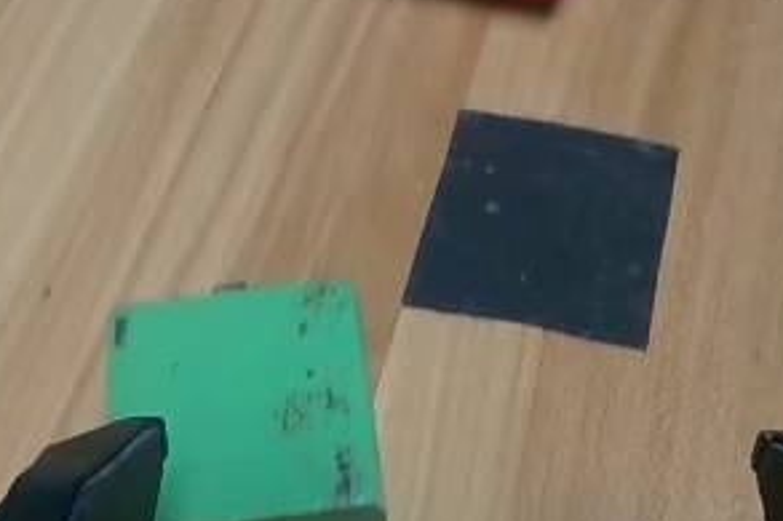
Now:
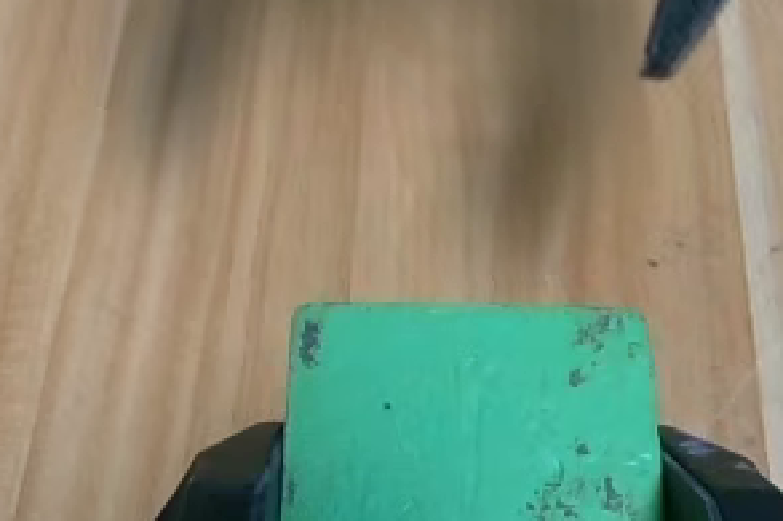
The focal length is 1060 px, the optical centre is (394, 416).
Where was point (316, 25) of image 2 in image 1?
out of view
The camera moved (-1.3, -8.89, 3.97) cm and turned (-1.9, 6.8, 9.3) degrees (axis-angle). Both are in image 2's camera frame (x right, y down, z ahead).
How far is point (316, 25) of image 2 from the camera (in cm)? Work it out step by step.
Same point in image 1: out of view, so can't triangulate
Depth by eye ≈ 24.8 cm
